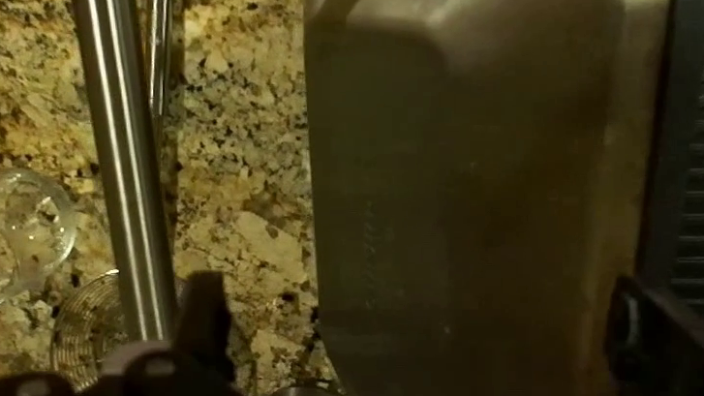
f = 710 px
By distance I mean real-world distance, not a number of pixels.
- Euclidean distance point x=9, y=201 to point x=114, y=98: 379mm
- distance from point x=168, y=383 to the handle located at x=118, y=123: 134mm
- camera depth of the handle located at x=118, y=123: 221mm
- point x=9, y=201 distance to camera: 541mm
